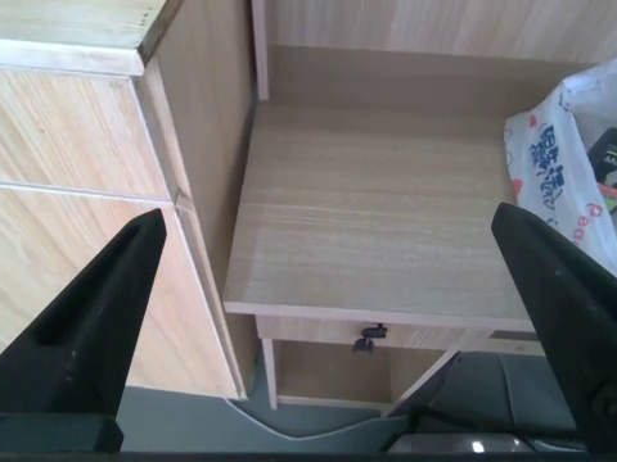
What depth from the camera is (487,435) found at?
1.05m

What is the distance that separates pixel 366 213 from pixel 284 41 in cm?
36.2

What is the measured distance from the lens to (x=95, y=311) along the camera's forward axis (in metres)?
0.09

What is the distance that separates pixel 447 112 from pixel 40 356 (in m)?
0.65

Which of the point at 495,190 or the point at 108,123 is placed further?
the point at 495,190

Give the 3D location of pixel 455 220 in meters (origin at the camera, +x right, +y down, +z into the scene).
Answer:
(0.175, -0.013, 0.526)

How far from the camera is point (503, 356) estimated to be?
1170 millimetres

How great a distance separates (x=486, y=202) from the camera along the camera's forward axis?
1.795 feet

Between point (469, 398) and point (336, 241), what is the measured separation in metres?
0.82

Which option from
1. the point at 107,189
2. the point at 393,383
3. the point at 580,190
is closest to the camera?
the point at 107,189

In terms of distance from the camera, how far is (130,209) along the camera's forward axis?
39.1 cm

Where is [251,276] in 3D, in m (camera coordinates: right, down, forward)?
(-0.063, 0.050, 0.460)

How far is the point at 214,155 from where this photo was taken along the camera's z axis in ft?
1.48

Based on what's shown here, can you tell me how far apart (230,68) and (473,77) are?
1.364ft

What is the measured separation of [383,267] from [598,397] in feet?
1.28

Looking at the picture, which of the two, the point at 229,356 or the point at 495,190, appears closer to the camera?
the point at 495,190

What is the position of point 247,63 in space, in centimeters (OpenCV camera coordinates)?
(-8.1, -21.9, 56.0)

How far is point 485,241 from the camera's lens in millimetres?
510

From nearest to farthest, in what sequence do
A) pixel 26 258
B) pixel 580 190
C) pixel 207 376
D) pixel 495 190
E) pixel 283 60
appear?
1. pixel 580 190
2. pixel 26 258
3. pixel 495 190
4. pixel 283 60
5. pixel 207 376

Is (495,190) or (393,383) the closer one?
(495,190)

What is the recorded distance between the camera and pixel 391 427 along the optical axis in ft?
3.43

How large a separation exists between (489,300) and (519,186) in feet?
0.52

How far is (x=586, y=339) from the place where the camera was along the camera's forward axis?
0.09 meters
